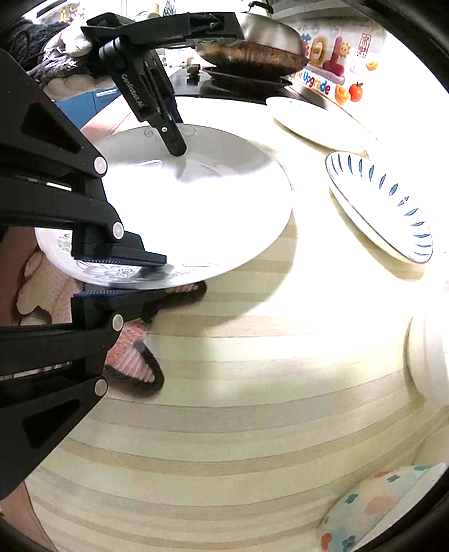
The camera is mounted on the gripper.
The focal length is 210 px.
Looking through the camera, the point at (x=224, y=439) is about 98 millimeters away.
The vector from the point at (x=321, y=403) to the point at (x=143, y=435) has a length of 113 millimeters.
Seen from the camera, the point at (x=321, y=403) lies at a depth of 108 millimeters.
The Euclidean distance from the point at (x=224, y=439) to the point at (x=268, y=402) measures 35 millimeters.
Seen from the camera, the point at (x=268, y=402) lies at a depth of 110 millimeters.
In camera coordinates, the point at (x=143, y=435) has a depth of 95 millimeters.
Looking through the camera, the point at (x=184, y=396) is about 109 millimeters away.
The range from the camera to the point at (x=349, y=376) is 116 millimeters.
